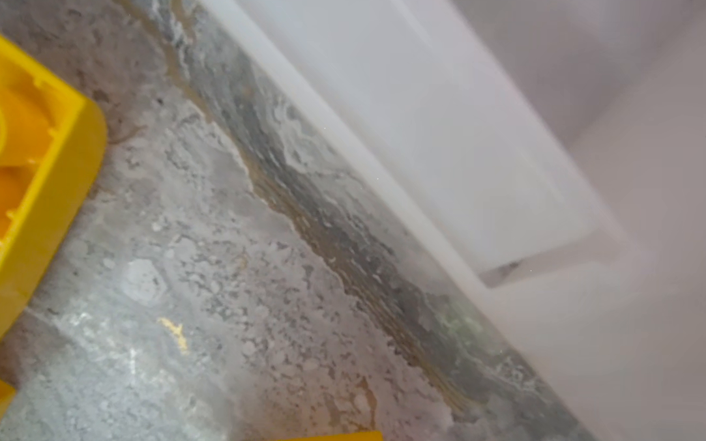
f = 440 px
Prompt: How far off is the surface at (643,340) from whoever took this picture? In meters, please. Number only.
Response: 0.063

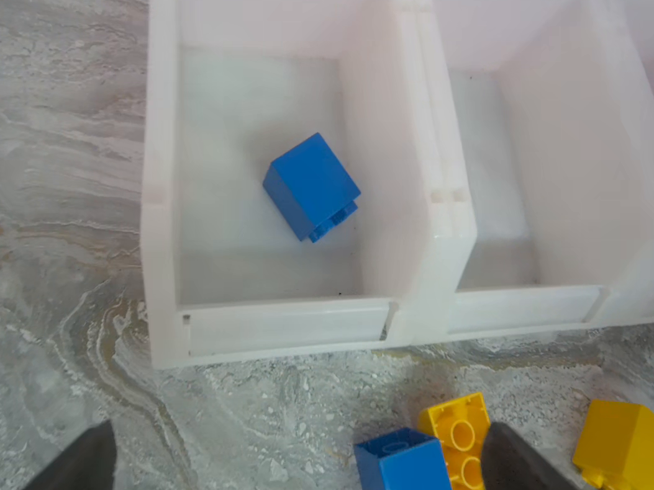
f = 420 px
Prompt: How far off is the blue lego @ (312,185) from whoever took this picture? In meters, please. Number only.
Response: 0.208

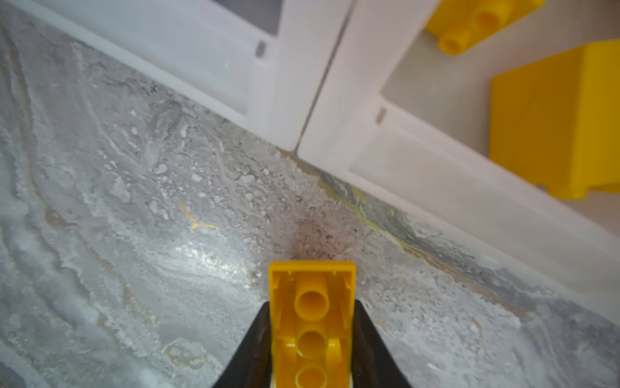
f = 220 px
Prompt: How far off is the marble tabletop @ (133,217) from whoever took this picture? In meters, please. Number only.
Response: 0.100

